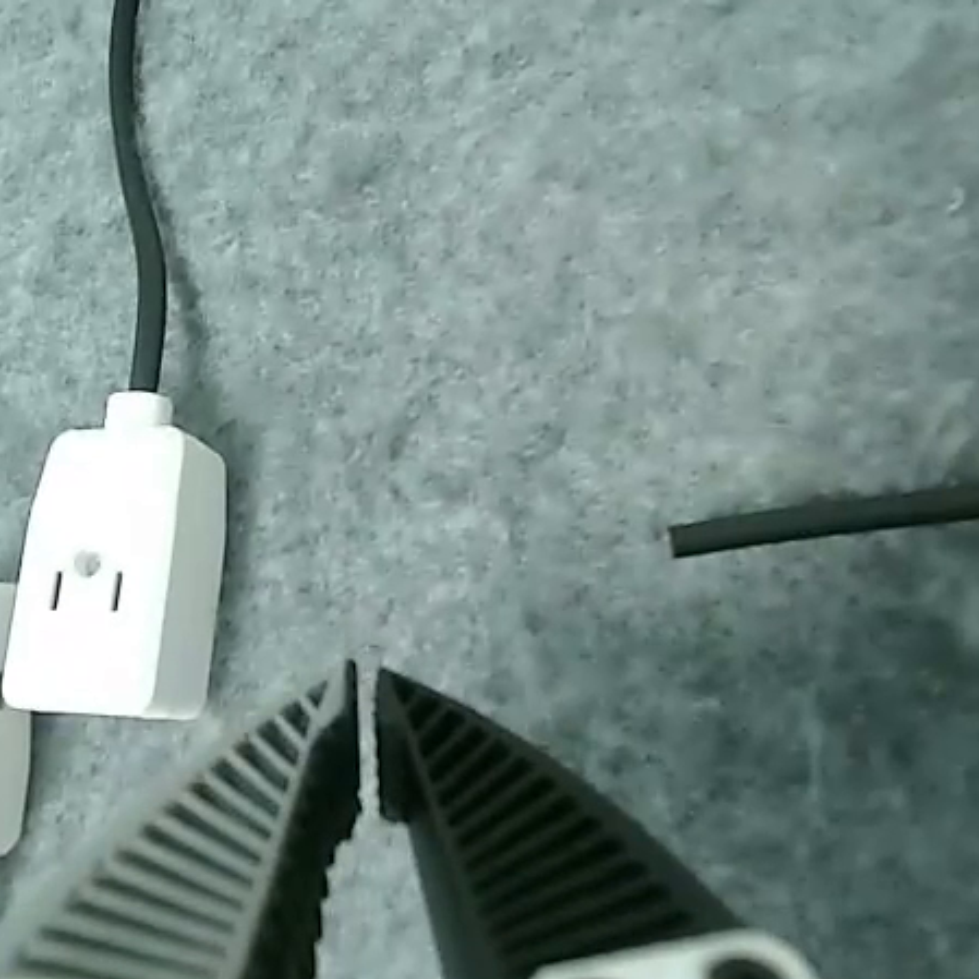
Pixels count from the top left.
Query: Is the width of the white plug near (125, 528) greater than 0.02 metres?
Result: yes
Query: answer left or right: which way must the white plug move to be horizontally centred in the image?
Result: right
